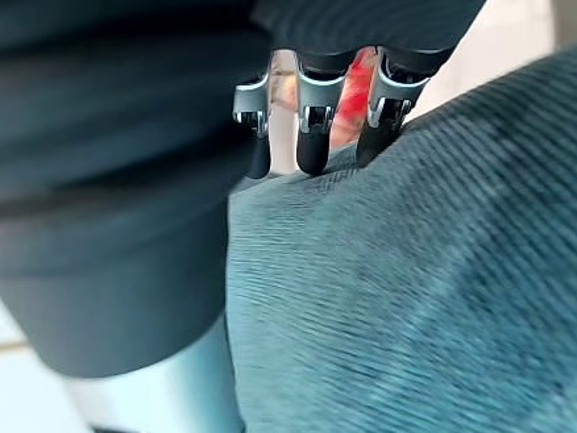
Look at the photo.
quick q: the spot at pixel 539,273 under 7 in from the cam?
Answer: yes
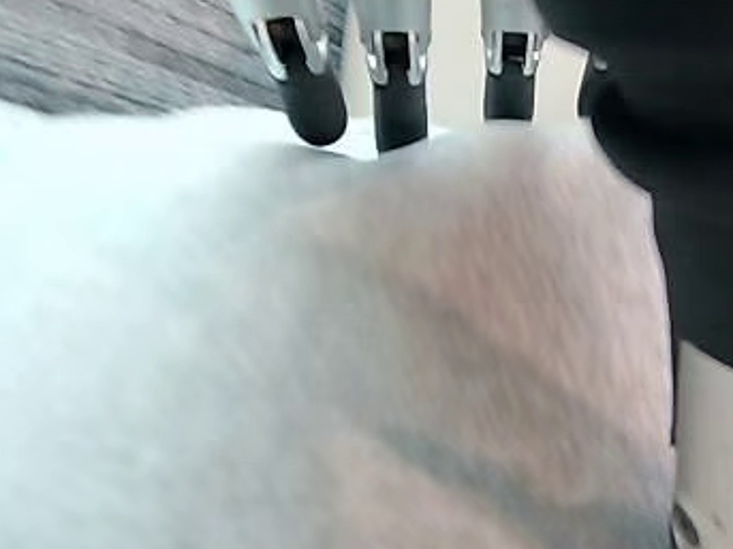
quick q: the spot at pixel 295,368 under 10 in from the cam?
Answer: yes
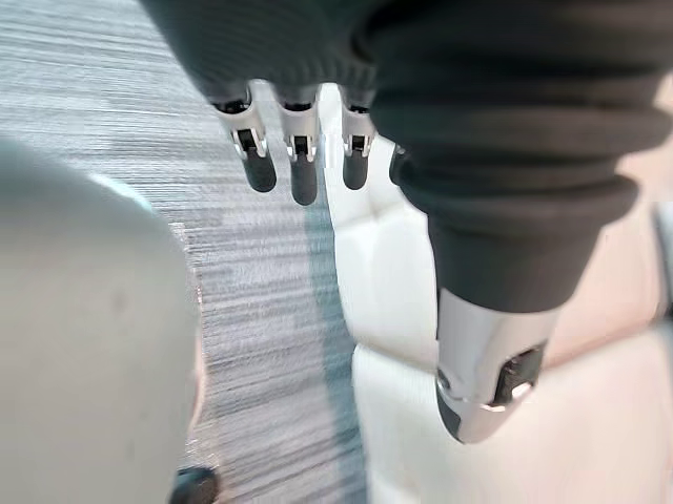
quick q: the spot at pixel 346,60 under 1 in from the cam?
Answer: no
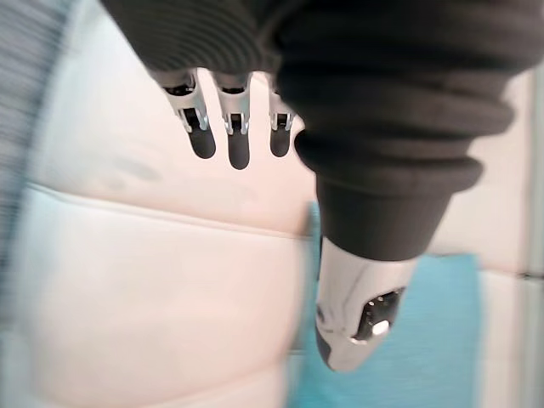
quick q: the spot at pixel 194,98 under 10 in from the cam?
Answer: yes
